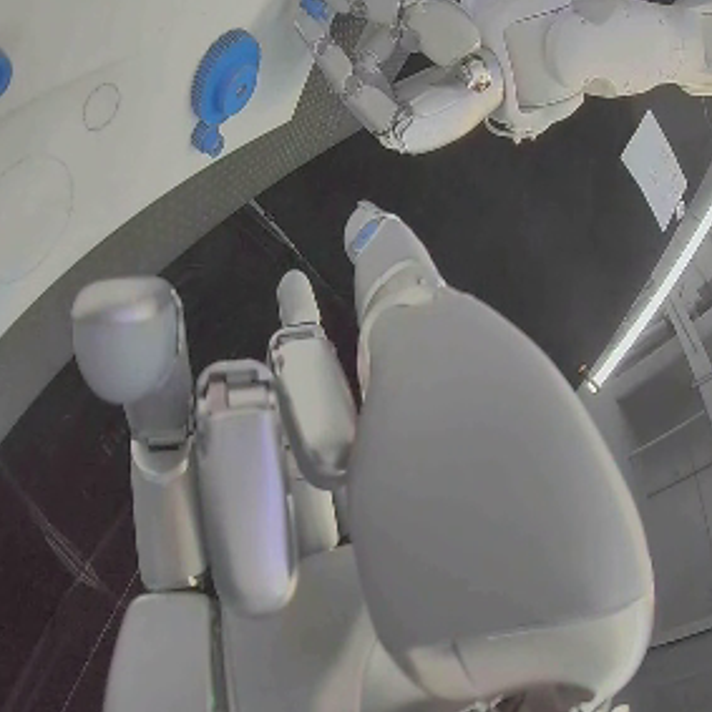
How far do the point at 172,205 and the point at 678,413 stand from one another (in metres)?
2.806

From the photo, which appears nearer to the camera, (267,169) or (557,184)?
(267,169)

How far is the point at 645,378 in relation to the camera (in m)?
1.991

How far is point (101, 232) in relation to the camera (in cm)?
20.1

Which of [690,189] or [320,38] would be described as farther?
[690,189]

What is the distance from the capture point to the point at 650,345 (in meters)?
1.939

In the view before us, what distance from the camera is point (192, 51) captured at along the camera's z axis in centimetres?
17.3

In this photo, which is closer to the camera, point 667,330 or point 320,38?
point 320,38

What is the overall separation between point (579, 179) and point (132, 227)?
110.0 centimetres

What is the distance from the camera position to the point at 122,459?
2.105ft

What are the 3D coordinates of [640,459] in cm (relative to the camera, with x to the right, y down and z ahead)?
(206.6, 64.2, 190.6)

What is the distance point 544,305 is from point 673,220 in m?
0.587

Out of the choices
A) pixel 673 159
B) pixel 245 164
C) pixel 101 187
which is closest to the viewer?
pixel 101 187

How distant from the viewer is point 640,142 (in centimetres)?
76.3

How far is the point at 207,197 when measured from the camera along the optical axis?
326 millimetres

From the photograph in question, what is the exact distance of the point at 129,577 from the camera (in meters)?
0.586

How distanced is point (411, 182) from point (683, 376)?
2334 millimetres

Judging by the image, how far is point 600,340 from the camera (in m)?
0.980

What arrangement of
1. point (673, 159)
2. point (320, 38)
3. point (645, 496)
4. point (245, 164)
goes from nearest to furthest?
point (320, 38)
point (245, 164)
point (673, 159)
point (645, 496)

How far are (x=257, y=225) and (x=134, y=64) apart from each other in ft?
2.674

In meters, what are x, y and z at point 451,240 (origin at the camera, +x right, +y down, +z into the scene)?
(0.271, -0.265, 0.923)

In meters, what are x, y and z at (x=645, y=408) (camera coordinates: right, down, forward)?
(2.144, 0.346, 1.948)
